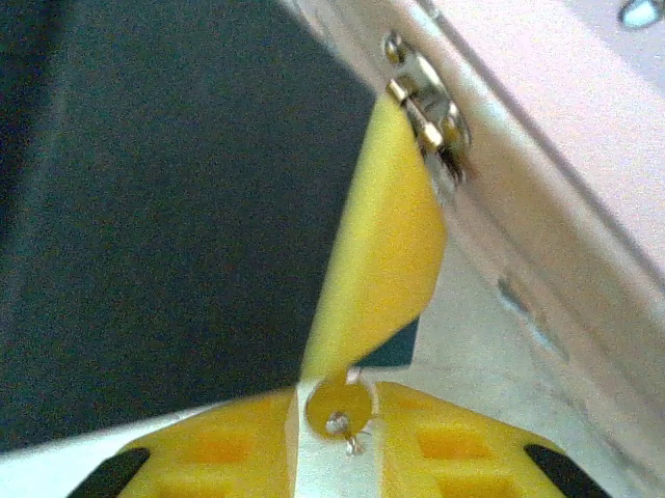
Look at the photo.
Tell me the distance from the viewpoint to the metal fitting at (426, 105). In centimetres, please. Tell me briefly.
Along the camera's viewing axis, the metal fitting at (426, 105) is 6.3 cm out.

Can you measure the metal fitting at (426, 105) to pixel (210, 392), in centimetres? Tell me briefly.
Going straight from the metal fitting at (426, 105) to pixel (210, 392) covers 5.1 cm.

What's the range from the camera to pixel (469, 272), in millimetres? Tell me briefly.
The distance from the camera to pixel (469, 272) is 130 mm.

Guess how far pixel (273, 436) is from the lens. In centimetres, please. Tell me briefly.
The z-distance from the camera to pixel (273, 436) is 7.0 cm.

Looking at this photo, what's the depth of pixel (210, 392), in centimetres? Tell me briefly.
Pixel (210, 392) sits 4.2 cm from the camera.

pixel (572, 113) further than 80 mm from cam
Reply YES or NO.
NO

